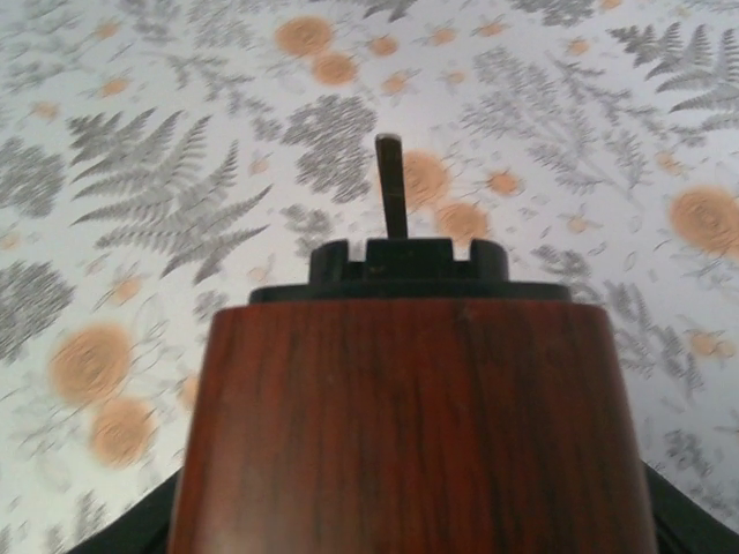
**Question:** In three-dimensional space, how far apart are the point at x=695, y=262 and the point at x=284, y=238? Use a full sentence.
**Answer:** The vector from the point at x=695, y=262 to the point at x=284, y=238 has a length of 22.7 centimeters.

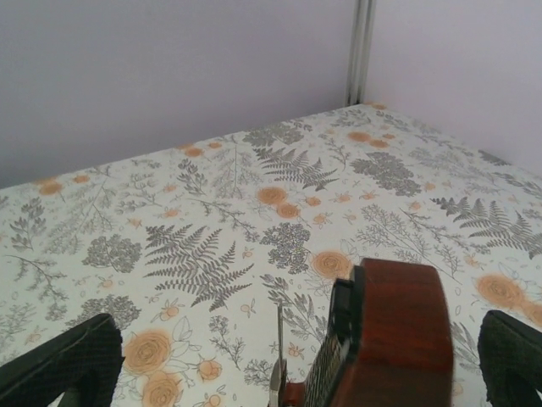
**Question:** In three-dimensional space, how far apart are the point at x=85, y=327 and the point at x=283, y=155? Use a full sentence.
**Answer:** The vector from the point at x=85, y=327 to the point at x=283, y=155 has a length of 51.6 centimeters.

